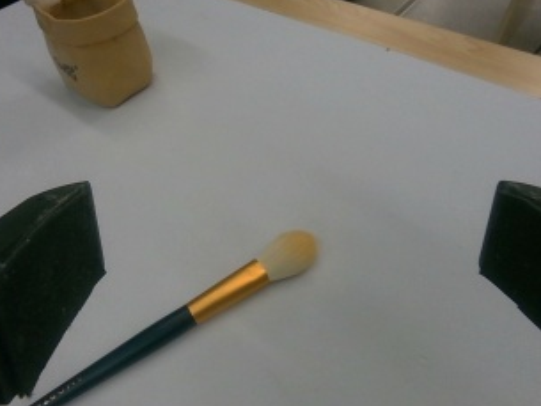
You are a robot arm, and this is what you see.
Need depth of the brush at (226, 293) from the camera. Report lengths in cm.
around 20.9 centimeters
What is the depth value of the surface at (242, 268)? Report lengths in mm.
around 217 millimeters
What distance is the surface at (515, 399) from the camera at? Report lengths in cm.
around 18.1 centimeters
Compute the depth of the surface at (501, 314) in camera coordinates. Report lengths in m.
around 0.205 meters
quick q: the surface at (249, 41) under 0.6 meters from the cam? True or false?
true
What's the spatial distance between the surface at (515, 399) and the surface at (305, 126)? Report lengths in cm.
around 21.1 centimeters
